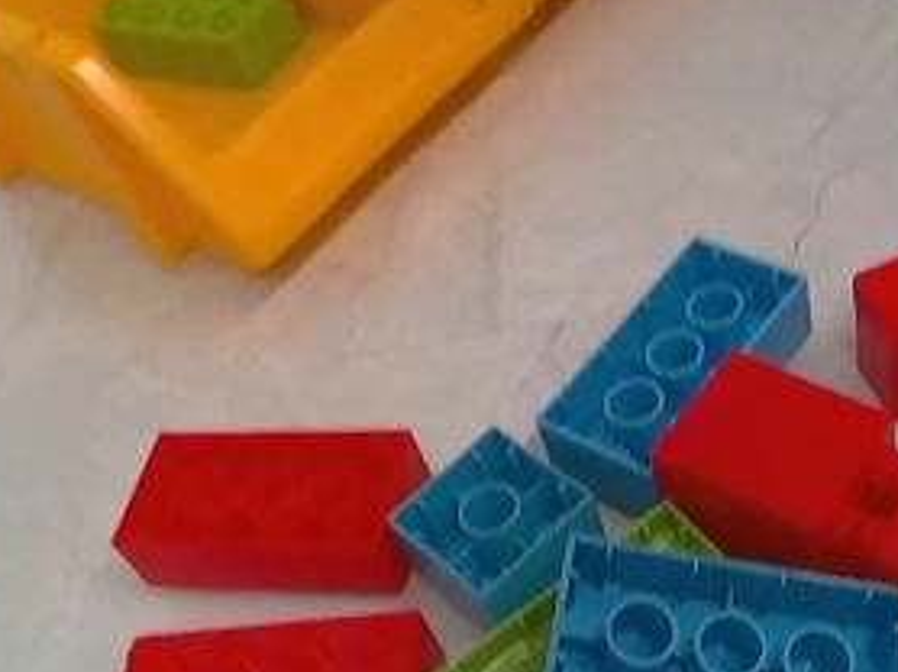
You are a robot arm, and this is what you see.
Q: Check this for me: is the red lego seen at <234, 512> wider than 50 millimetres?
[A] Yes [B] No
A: [B]
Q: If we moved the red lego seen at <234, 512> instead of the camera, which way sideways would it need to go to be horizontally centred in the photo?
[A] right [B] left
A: [A]
